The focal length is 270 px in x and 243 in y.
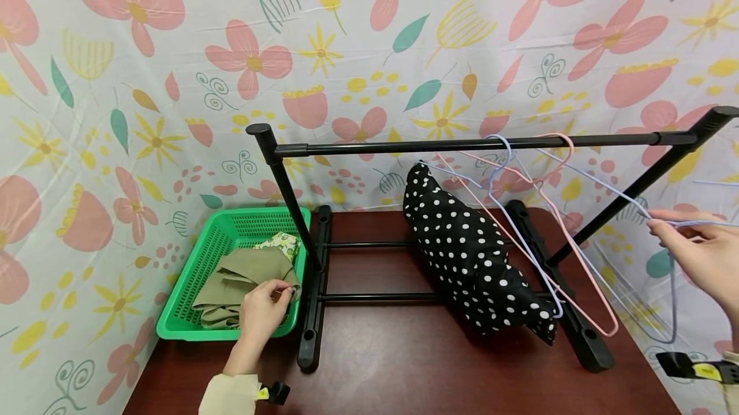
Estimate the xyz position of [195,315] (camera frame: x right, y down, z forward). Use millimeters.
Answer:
(-358, 262, 601)

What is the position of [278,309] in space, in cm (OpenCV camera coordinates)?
(-13.6, 19.1, 46.3)

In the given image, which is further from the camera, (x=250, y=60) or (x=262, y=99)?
(x=262, y=99)

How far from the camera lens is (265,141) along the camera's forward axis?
0.35m

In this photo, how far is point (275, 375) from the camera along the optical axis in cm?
54.2

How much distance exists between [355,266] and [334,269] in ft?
0.19

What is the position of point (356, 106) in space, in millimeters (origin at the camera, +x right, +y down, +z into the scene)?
(-5, -226, 549)

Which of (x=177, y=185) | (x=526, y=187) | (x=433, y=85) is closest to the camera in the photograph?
(x=433, y=85)

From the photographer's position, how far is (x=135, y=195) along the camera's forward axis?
0.52 m

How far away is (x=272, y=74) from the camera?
0.50 meters

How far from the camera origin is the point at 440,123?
1.912ft

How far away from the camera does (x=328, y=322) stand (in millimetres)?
613

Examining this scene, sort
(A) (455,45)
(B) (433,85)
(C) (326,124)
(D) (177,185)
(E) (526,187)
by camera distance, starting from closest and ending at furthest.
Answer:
1. (A) (455,45)
2. (B) (433,85)
3. (C) (326,124)
4. (D) (177,185)
5. (E) (526,187)

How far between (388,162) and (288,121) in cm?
25.8

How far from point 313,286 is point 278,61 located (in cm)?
51.3

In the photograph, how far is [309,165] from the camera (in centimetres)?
67.4

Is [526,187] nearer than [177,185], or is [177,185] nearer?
[177,185]

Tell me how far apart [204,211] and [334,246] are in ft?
1.32

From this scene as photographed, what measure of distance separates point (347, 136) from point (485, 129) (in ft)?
0.97

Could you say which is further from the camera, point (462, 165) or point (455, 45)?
point (462, 165)

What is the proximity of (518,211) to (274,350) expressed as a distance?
725 millimetres

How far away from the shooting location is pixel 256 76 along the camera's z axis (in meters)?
0.51

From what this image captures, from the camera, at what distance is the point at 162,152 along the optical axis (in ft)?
2.02
